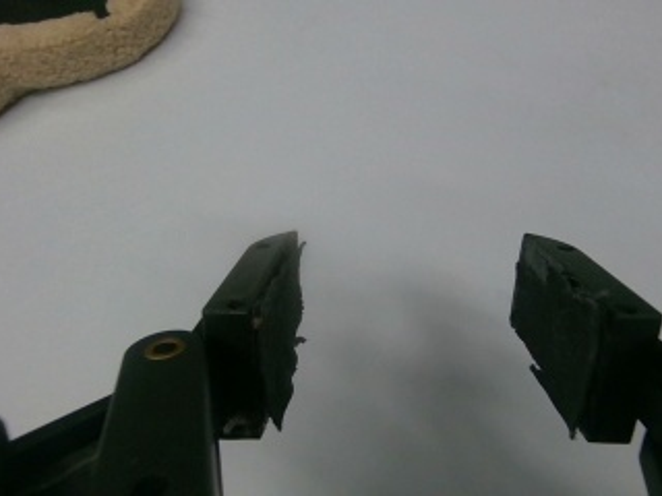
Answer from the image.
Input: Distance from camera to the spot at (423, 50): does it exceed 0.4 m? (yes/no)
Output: No.
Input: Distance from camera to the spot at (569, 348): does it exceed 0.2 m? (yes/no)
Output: No.
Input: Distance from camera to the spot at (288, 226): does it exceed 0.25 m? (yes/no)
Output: No.
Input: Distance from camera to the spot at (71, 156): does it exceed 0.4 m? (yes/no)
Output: No.
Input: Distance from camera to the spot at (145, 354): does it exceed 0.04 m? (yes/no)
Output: Yes.
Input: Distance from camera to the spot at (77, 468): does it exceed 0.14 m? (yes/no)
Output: No.
